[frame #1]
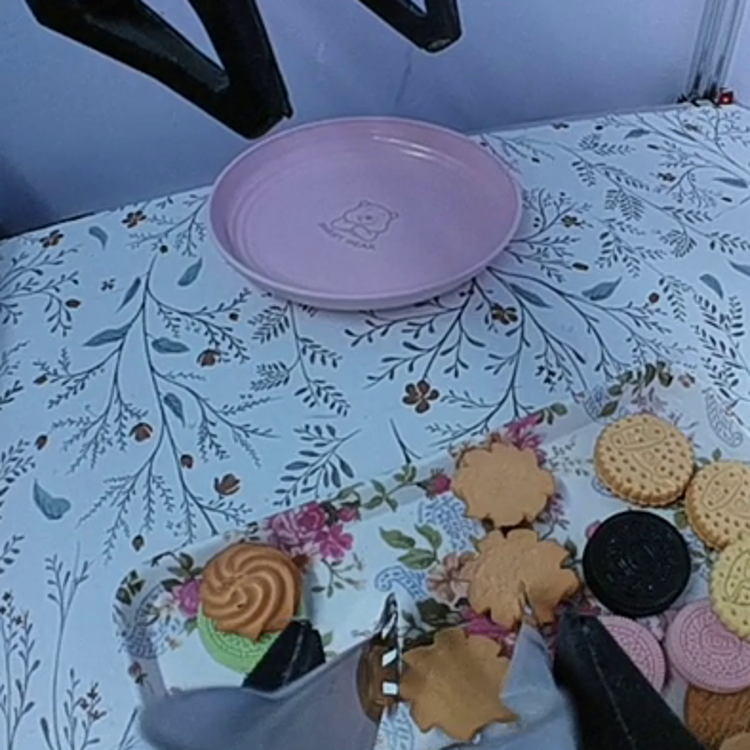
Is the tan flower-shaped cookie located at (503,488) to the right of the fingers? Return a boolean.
true
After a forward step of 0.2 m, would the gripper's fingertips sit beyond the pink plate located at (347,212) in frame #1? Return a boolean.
false
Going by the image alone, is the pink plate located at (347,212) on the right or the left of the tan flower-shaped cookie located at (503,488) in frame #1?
left
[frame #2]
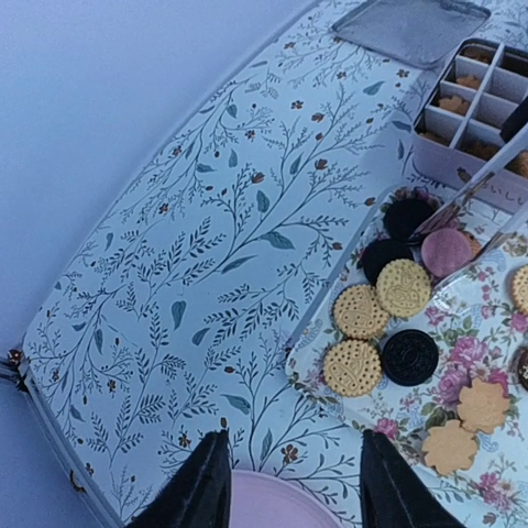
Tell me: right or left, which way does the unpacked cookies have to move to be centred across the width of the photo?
left
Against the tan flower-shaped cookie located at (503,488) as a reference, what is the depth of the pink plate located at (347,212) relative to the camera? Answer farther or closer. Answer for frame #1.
farther
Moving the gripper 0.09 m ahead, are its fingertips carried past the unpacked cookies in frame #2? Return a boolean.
false
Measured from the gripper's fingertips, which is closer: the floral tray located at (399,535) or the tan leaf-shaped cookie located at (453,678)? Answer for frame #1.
the tan leaf-shaped cookie
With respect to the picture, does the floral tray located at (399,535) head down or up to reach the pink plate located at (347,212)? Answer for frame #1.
up
